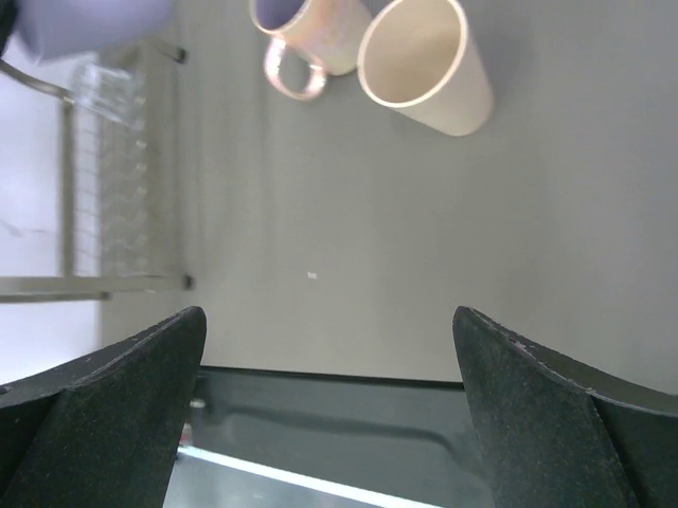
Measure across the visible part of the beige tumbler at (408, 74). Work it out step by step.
Physical span ≈ 8.8 cm
Opposite edges: (364, 90), (477, 51)
Apparent span = sqrt((477 - 364)^2 + (90 - 51)^2) = 120 px
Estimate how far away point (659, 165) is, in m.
0.323
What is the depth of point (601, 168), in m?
0.345
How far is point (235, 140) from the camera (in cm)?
60.6
